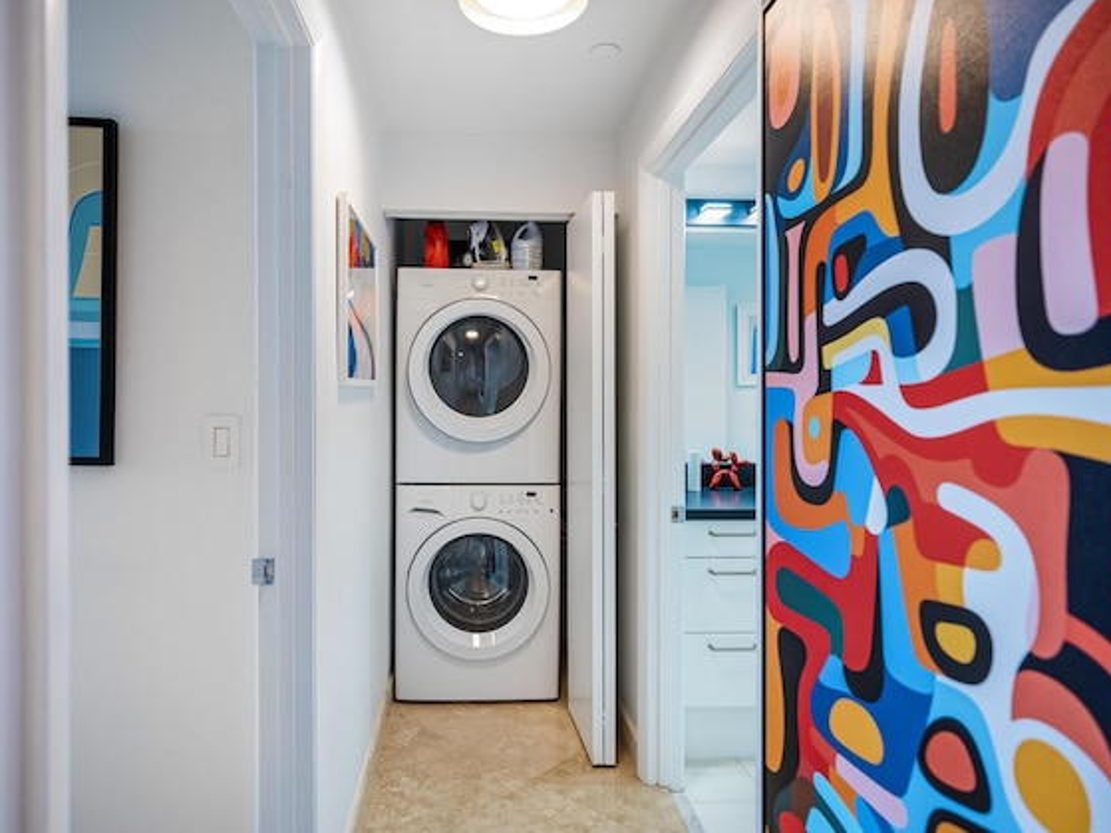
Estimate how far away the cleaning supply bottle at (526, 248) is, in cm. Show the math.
Opposite edges: (526, 221), (526, 270)
True span ~ 21.3 cm
Span in the image = 270 - 221 = 49 px
Focal length ~ 680 px
Depth = focal length * true span / span in the image = 680 * 21.3 / 49 = 295.6 cm
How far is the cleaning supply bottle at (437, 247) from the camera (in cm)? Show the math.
Opposite edges: (437, 220), (437, 268)
True span ~ 21.3 cm
Span in the image = 268 - 220 = 48 px
Depth = focal length * true span / span in the image = 680 * 21.3 / 48 = 301.8 cm
